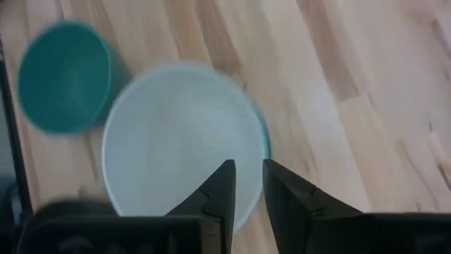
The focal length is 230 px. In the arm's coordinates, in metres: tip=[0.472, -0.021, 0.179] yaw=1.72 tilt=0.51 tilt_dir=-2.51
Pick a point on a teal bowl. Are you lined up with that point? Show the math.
Teal bowl: at (74, 77)
Going straight down, the gripper lands at: (271, 155)
Error right in the image ≈ -0.288 m
Error up in the image ≈ 0.114 m
Image right, in the arm's axes = (cos(yaw), sin(yaw)) = (cos(1.72), sin(1.72)) = (-0.149, 0.989)
Image up, in the arm's axes = (-sin(yaw), cos(yaw)) = (-0.989, -0.149)
Move = error right × image right + error up × image up = -0.288 × (-0.149, 0.989) + 0.114 × (-0.989, -0.149) = (-0.070, -0.302) m
Goal = tip + move = (0.472, -0.021) + (-0.070, -0.302) = (0.402, -0.323) m
Distance to move = √((-0.070)² + (-0.302)²) = 0.310 m
Lined up (within 0.02 m)? 0.310 ≥ 0.02, so no
